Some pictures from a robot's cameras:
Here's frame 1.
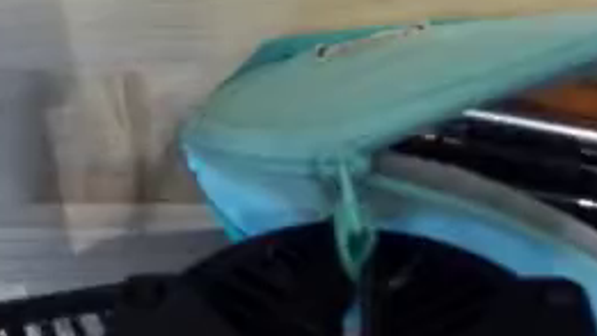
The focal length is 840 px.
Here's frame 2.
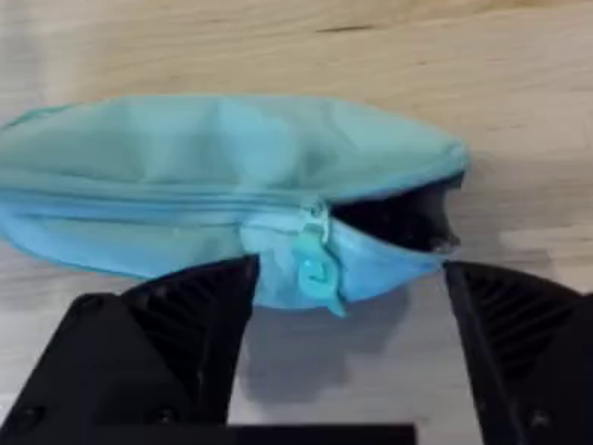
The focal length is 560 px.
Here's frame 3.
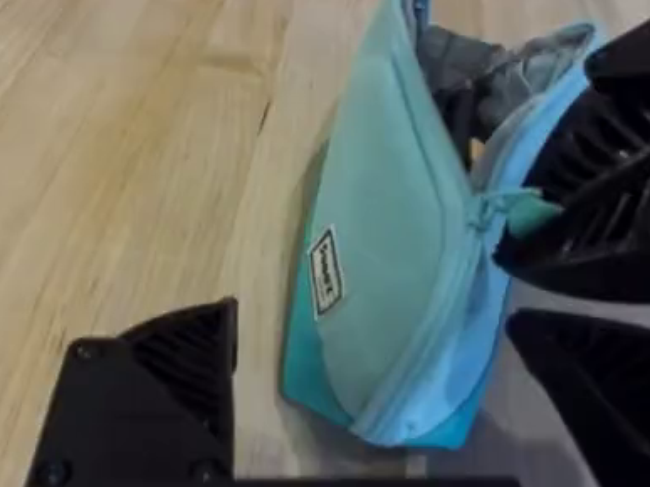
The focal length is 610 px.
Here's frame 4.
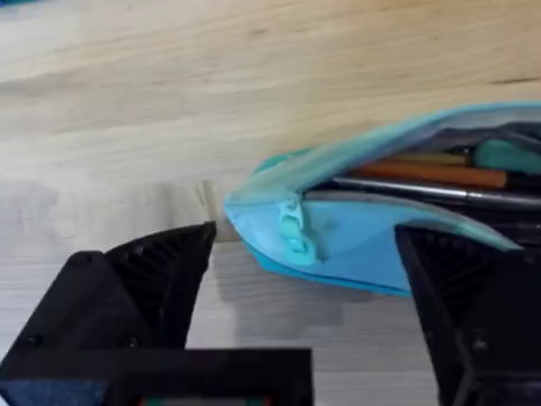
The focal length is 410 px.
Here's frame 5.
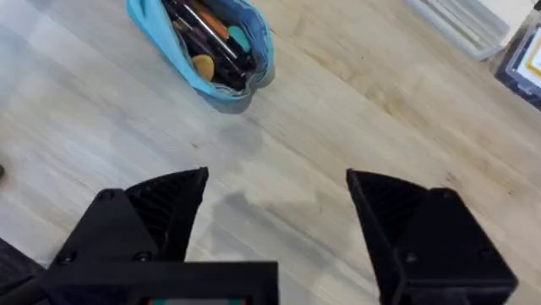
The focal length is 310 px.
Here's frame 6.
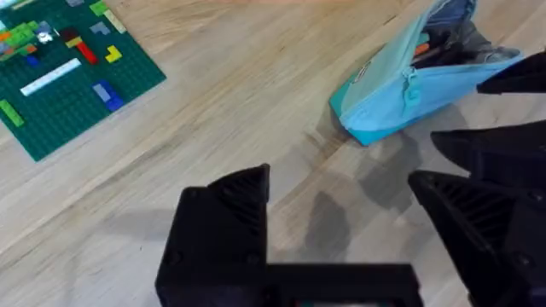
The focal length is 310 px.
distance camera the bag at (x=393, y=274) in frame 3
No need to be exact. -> 21 cm
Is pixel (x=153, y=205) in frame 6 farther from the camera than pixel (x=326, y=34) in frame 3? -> no
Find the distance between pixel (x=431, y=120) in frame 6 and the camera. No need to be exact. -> 43 cm
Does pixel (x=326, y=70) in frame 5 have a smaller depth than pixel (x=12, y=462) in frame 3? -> no
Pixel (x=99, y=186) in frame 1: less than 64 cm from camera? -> yes
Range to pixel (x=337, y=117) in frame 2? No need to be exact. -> 24 cm
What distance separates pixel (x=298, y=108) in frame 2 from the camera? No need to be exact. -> 24 cm
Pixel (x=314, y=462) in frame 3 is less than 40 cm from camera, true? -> yes
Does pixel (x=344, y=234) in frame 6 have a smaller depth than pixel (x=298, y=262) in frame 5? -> yes
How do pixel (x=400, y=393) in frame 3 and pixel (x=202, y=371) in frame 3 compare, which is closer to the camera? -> pixel (x=202, y=371) in frame 3
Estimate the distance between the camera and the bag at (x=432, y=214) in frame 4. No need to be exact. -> 18 cm
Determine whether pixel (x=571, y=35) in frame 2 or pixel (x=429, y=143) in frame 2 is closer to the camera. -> pixel (x=429, y=143) in frame 2
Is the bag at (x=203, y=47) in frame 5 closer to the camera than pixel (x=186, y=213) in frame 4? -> no
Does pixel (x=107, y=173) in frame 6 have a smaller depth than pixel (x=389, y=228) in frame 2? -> no
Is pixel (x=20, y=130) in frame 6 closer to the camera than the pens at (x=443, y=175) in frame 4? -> no
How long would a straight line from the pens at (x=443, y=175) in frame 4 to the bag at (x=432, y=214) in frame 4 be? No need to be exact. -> 7 cm
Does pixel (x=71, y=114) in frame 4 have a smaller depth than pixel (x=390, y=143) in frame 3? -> no
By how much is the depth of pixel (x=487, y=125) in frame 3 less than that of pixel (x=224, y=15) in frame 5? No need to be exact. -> 9 cm
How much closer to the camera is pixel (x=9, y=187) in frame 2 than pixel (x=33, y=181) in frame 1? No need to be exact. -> 8 cm
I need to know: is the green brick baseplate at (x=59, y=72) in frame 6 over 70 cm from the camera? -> no
